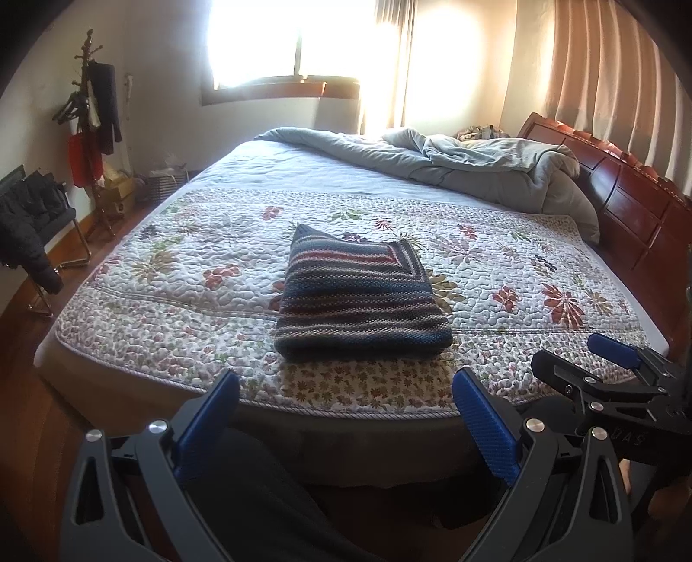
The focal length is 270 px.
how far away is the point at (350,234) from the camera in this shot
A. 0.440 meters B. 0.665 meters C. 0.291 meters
B.
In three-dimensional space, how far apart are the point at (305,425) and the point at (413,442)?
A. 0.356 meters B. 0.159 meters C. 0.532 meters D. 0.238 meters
B.
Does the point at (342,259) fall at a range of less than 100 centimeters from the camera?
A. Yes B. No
A.
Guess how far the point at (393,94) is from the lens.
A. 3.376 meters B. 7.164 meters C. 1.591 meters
C.
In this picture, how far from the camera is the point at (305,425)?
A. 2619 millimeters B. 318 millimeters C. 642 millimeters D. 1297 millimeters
B.
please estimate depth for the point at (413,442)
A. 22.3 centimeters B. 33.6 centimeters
B.
